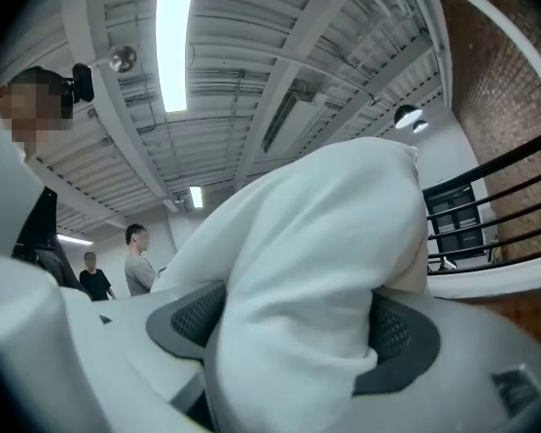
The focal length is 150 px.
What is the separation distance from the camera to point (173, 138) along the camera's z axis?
1938 millimetres

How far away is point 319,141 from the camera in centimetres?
339.5

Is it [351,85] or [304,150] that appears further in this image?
[304,150]

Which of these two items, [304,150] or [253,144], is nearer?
[253,144]

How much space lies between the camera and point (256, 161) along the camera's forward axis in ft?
12.378

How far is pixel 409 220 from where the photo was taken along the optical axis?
0.201 ft

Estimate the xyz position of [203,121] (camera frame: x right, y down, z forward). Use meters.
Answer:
(-1.034, -1.422, 1.889)

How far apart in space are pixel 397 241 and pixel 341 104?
3606 millimetres

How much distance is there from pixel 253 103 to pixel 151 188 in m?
2.319

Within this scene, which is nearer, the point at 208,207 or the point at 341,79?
the point at 341,79

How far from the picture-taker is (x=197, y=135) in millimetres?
2115

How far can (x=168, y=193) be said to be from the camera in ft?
10.045

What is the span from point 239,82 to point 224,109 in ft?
1.600

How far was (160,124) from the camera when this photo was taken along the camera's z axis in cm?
156.4

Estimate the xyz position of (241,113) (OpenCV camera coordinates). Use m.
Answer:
(-0.485, -1.629, 2.021)

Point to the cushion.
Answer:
[304,286]

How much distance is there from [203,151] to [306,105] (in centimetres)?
200.0

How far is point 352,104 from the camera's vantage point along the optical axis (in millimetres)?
2257
